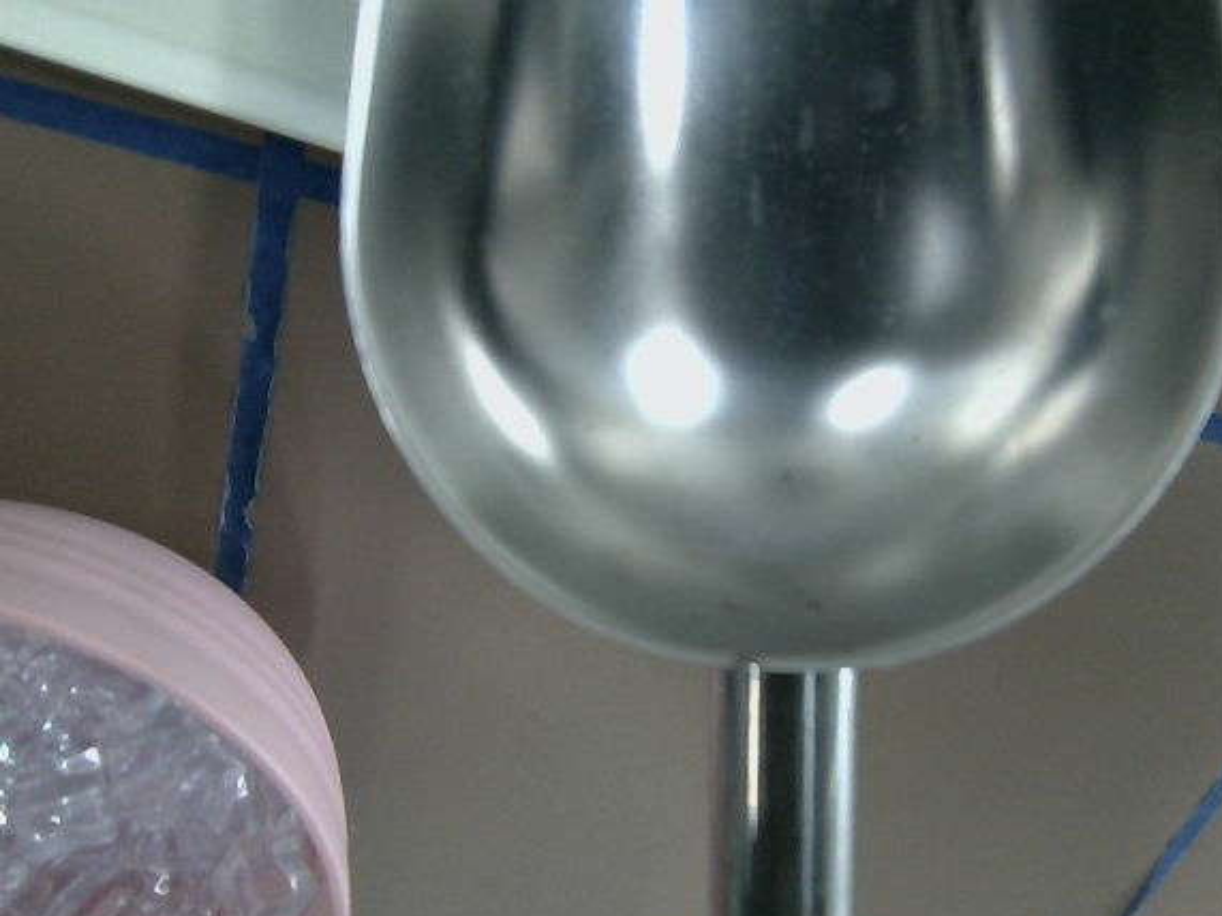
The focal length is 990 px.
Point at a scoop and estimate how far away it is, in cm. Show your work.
Location: (792, 330)
Edges: (401, 446), (1190, 446)
Span in the image = 1190 − 401 = 789 px
Real span ≈ 10.7 cm
Distance from the camera = focal length × real span ÷ span in the image = 990 × 10.7 ÷ 789 = 13.4 cm
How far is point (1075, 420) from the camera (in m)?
0.134
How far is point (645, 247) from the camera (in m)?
0.134
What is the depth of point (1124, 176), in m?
0.138
